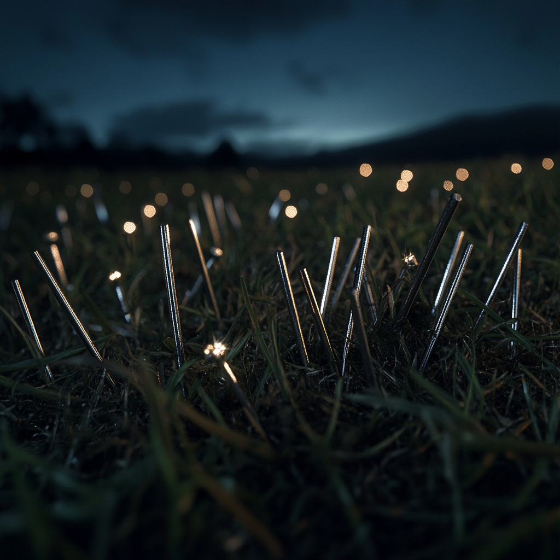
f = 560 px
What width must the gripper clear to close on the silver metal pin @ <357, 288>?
Approx. 5 millimeters.
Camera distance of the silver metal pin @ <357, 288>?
Approx. 367 millimeters.
